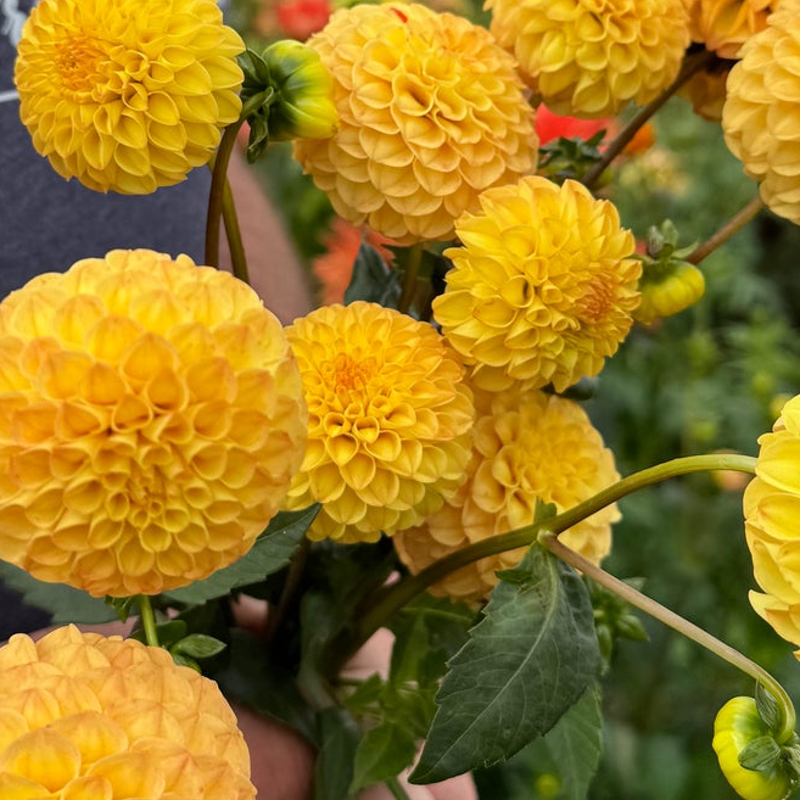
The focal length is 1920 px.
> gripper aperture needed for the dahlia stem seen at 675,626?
The physical width of the dahlia stem seen at 675,626 comes out to 0.3cm.
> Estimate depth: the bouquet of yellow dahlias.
The depth of the bouquet of yellow dahlias is 42.9cm.
